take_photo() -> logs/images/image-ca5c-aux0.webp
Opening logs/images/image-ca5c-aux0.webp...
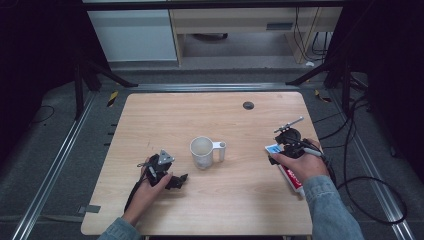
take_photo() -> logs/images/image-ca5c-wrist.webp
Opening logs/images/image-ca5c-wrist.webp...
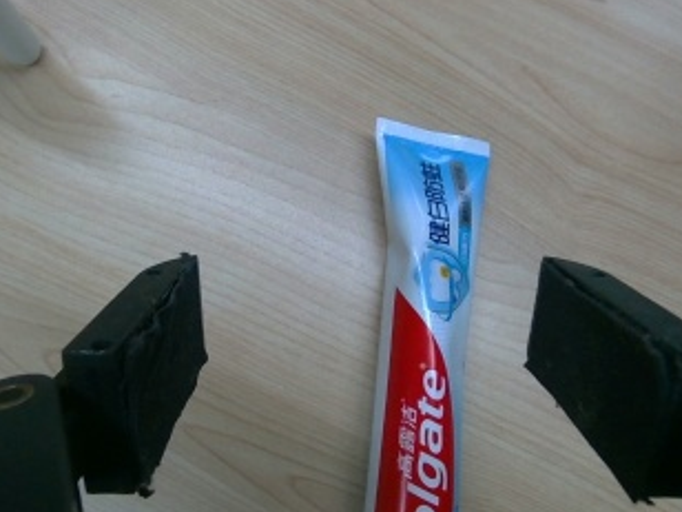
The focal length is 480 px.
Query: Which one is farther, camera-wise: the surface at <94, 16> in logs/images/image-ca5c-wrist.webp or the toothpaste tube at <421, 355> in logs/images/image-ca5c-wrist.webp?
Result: the surface at <94, 16> in logs/images/image-ca5c-wrist.webp
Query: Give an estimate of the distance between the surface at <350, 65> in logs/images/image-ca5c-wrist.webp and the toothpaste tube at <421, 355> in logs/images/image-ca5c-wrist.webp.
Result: 143 millimetres
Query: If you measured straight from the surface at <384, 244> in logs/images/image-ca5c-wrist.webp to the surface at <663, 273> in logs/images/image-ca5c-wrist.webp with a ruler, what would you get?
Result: 141 millimetres
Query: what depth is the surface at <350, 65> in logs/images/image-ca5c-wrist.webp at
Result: 237 millimetres
